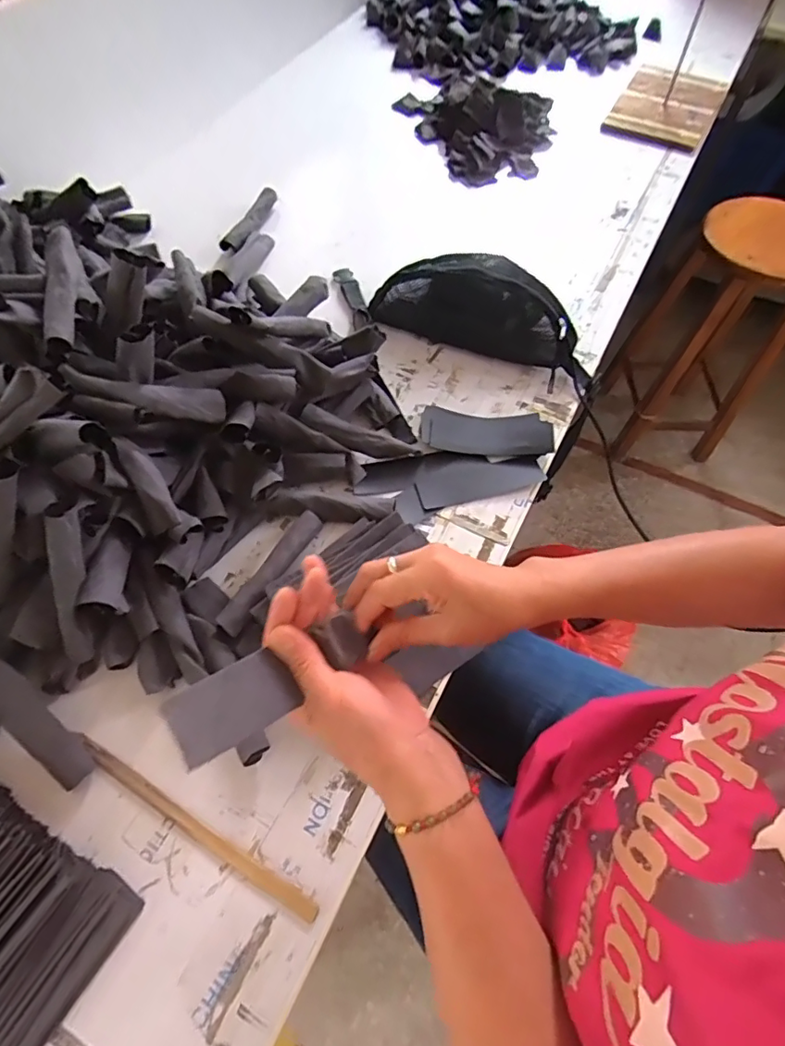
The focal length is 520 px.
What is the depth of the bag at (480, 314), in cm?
71.1
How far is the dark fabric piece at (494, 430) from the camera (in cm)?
64.7
